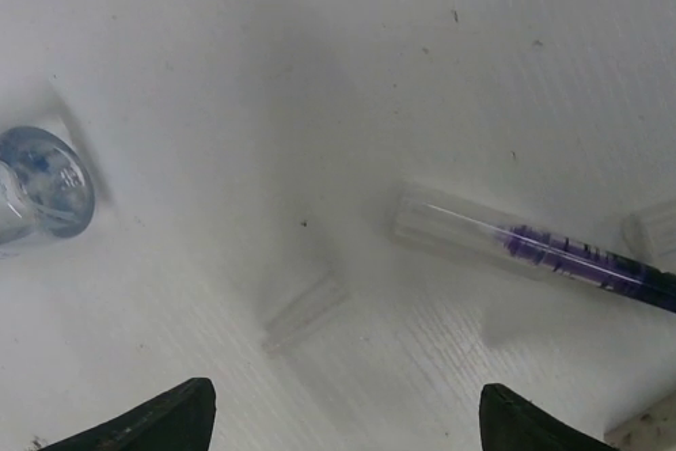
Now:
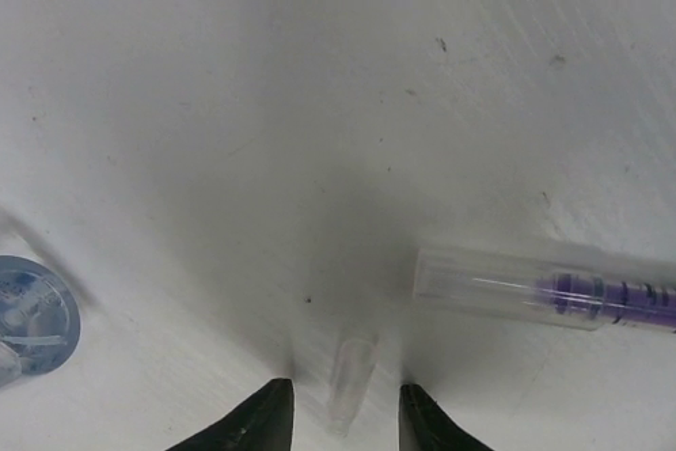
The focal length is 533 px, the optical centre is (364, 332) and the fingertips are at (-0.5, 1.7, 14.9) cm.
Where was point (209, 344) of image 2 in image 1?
[203, 257]
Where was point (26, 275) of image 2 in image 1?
[54, 149]
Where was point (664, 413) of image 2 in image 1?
[587, 381]
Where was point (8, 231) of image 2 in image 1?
[54, 115]
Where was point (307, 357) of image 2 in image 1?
[289, 283]
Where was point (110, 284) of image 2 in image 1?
[129, 184]
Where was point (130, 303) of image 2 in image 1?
[143, 204]
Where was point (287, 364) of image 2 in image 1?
[268, 287]
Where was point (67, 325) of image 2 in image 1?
[83, 205]
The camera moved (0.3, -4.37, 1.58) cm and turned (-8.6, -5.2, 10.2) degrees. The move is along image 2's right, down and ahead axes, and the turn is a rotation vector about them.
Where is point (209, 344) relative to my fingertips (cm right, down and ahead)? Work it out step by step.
Same point in image 1: (203, 257)
Lens distortion: small
With the camera's turn undone = (203, 257) rotated by (8.6, 5.2, -10.2) degrees = (233, 202)
Shift in y = 202 - 344 = -142 px
Pixels from centre = 202 - 332 = -130 px
Depth = (focal length * move down - pixels from centre * move ahead) / shift = (533 * (-4.37) - (-130) * 1.58) / (-142) = (-2329.21 - (-205.4)) / (-142) = -2123.81 / (-142) = 15.0 cm
Right of the camera = (x - centre x) * depth / focal length = (209 - 364) * 15.0 / 533 = -4.4 cm
Down from the camera = (y - centre y) * depth / focal length = (344 - 332) * 15.0 / 533 = 0.3 cm
From the fingertips = (right, down, depth) - fingertips = (-4.4, 0.3, 15.0) - (-0.5, 1.7, 14.9) = (-3.9, -1.4, 0.1) cm
Is that point where the fingertips would close? maybe
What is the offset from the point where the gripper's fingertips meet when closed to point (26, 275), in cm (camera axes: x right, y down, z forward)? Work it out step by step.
Same point in image 1: (54, 149)
Lens distortion: small
With the camera's turn undone = (54, 149) rotated by (8.6, 5.2, -10.2) degrees = (66, 122)
Shift in y = 122 - 275 = -153 px
Pixels from centre = 122 - 332 = -210 px
Depth = (focal length * move down - pixels from centre * move ahead) / shift = (533 * (-4.37) - (-210) * 1.58) / (-153) = (-2329.21 - (-331.8)) / (-153) = -1997.41 / (-153) = 13.1 cm
Right of the camera = (x - centre x) * depth / focal length = (26 - 364) * 13.1 / 533 = -8.3 cm
Down from the camera = (y - centre y) * depth / focal length = (275 - 332) * 13.1 / 533 = -1.4 cm
From the fingertips = (right, down, depth) - fingertips = (-8.3, -1.4, 13.1) - (-0.5, 1.7, 14.9) = (-7.8, -3.1, -1.8) cm
Is that point where the fingertips would close? no
